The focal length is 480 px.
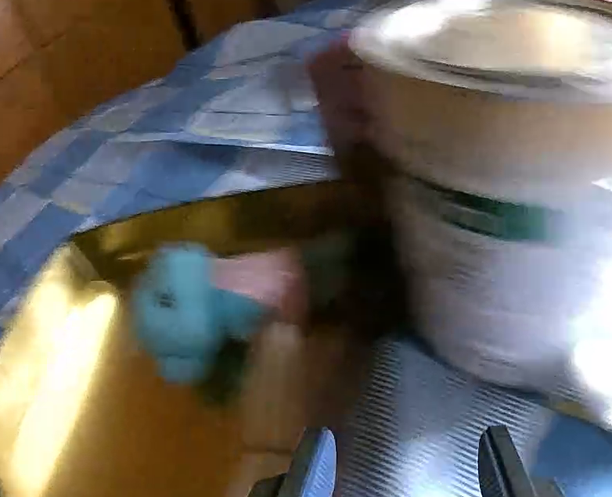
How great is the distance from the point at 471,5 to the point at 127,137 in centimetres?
59.0

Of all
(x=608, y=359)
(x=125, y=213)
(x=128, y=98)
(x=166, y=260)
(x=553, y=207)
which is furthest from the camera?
(x=128, y=98)

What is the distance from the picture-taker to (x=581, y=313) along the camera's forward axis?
0.172m

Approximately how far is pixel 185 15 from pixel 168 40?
8.7 centimetres

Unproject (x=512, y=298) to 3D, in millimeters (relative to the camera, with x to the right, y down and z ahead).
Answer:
(80, 19, 173)

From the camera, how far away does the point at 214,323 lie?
26.6cm

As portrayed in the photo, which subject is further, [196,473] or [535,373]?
[196,473]

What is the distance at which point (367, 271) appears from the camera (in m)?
0.289

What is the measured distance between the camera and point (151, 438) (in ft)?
0.874

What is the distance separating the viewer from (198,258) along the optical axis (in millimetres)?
268

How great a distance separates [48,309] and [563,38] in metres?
0.404

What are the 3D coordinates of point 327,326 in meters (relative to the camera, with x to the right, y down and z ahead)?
(0.012, 0.045, 0.274)

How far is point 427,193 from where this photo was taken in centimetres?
16.7

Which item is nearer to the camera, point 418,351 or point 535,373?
point 535,373

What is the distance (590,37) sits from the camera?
136 millimetres

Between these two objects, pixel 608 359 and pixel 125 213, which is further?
pixel 125 213

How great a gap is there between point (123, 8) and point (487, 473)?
4.185ft

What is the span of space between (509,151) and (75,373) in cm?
33.9

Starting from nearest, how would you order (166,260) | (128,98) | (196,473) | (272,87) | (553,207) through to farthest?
(553,207)
(196,473)
(166,260)
(272,87)
(128,98)

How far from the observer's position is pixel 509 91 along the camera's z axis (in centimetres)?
11.8

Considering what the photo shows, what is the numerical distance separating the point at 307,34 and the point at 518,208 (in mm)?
654

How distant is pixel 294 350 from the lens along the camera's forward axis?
22.5cm

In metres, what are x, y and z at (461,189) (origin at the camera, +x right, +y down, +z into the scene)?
(0.050, -0.020, 0.152)
